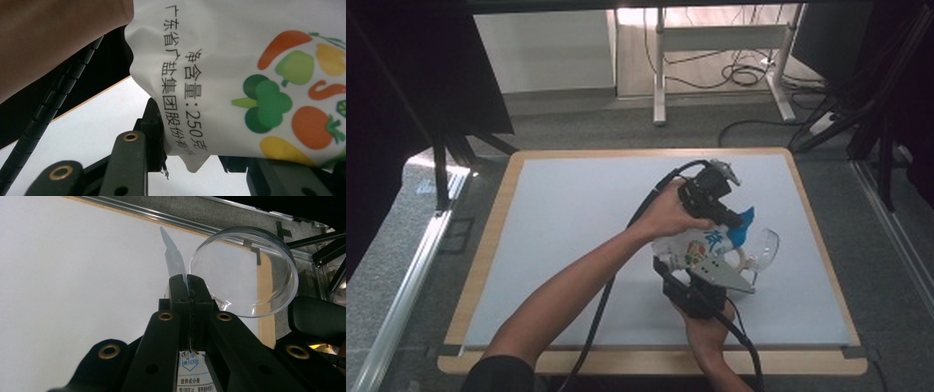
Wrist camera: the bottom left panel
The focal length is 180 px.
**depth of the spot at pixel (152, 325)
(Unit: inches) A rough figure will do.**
roughly 3 in

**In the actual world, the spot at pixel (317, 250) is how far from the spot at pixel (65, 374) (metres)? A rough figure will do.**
roughly 1.77 m

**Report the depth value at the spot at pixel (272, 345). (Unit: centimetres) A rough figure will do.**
roughly 29 cm

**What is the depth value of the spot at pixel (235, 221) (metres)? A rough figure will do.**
roughly 1.33 m

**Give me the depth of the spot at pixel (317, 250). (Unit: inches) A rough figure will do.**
roughly 54 in

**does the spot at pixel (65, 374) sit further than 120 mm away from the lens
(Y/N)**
Y

